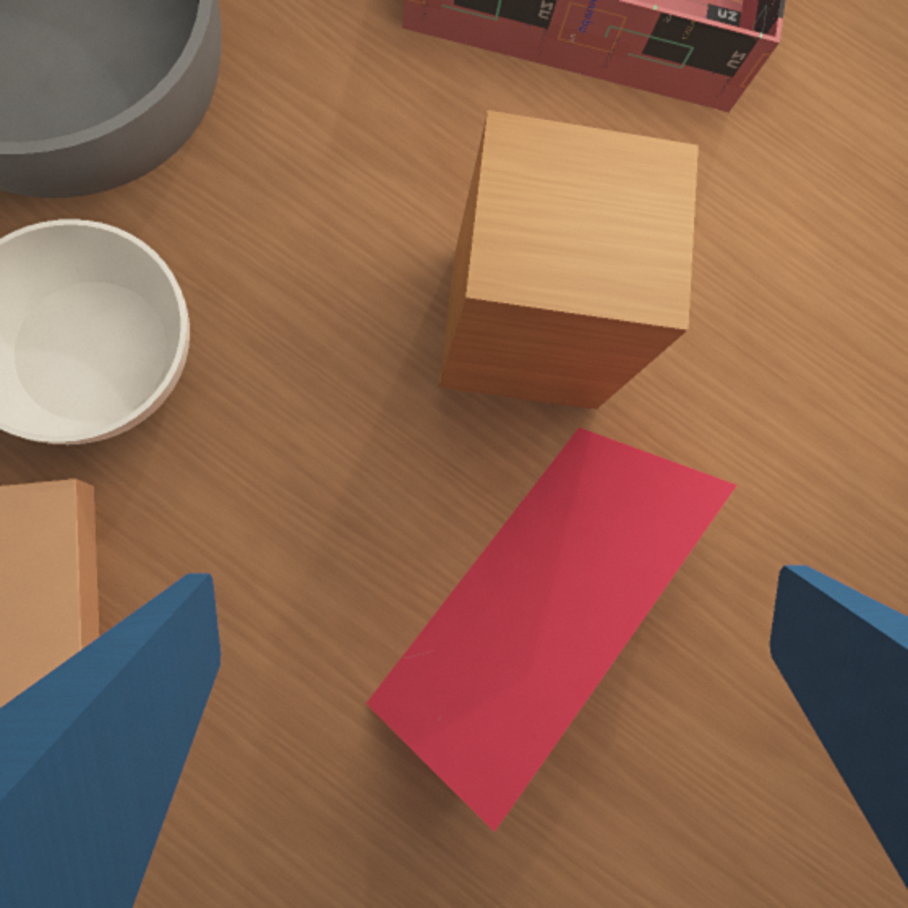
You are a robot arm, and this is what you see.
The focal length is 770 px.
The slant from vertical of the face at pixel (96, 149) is 1°.
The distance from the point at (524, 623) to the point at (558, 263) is 4.4 inches.
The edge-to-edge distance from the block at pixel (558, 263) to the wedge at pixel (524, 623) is 0.3 inches.
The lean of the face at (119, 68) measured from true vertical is 90°.
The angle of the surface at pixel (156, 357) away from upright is 89°.
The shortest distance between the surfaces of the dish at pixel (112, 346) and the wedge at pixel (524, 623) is 4.6 inches.
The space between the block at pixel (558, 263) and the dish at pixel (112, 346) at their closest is 3.4 inches.
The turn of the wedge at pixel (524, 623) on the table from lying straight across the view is 52°.
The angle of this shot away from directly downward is 12°.
